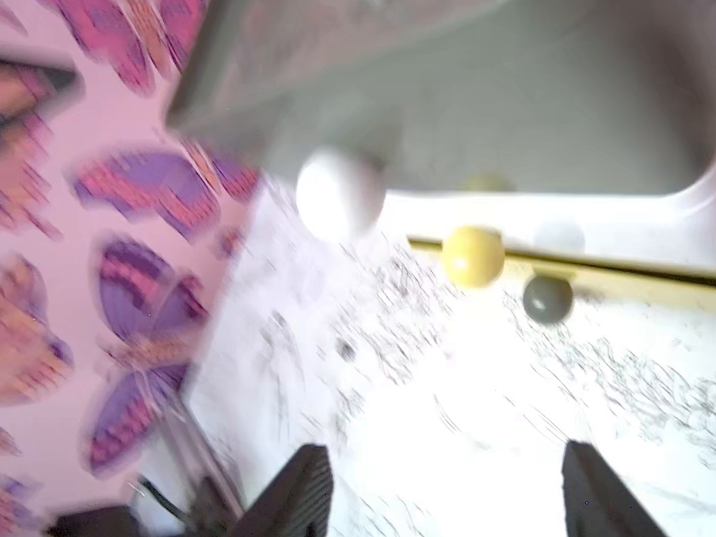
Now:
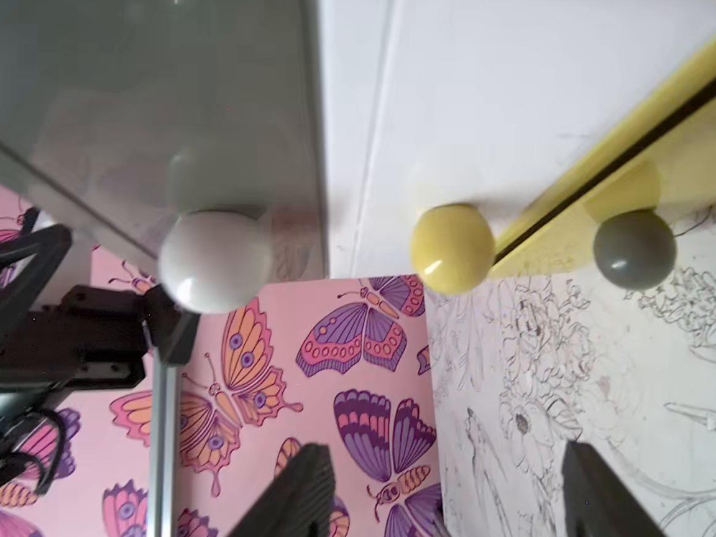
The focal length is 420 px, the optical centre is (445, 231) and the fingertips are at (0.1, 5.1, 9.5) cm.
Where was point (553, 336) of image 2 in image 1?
[418, 304]
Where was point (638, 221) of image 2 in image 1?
[561, 288]
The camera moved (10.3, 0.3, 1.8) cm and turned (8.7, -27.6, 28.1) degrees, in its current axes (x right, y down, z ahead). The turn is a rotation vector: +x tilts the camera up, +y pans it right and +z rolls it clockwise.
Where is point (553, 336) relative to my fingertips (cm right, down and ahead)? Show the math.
Match in image 1: (418, 304)
Lens distortion: small
With the camera's turn undone = (418, 304) rotated by (-8.7, 27.6, -28.1) degrees = (690, 333)
Shift in x = 690 - 553 = 137 px
Pixels from centre = 690 - 445 = 245 px
Depth = (focal length * move right - pixels from centre * move ahead) / shift = (420 * 10.3 - 245 * 1.8) / 137 = (4326 - 441) / 137 = 3885 / 137 = 28.4 cm
Right of the camera ≈ 7.3 cm
Down from the camera ≈ 6.7 cm
From the fingertips = (right, down, depth) - fingertips = (7.3, 6.7, 28.4) - (0.1, 5.1, 9.5) = (7.2, 1.6, 18.9) cm
Between the fingers? no
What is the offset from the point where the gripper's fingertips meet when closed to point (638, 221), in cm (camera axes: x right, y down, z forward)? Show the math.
Match in image 1: (561, 288)
Lens distortion: small
With the camera's turn undone = (561, 288) rotated by (-8.7, 27.6, -28.1) degrees = (875, 237)
Shift in x = 875 - 638 = 237 px
Pixels from centre = 875 - 445 = 430 px
Depth = (focal length * move right - pixels from centre * move ahead) / shift = (420 * 10.3 - 430 * 1.8) / 237 = (4326 - 774) / 237 = 3552 / 237 = 15.0 cm
Right of the camera = (x - centre x) * depth / focal length = (638 - 445) * 15.0 / 420 = 6.9 cm
Down from the camera = (y - centre y) * depth / focal length = (221 - 231) * 15.0 / 420 = -0.4 cm
From the fingertips = (right, down, depth) - fingertips = (6.9, -0.4, 15.0) - (0.1, 5.1, 9.5) = (6.8, -5.5, 5.5) cm
Between the fingers? no
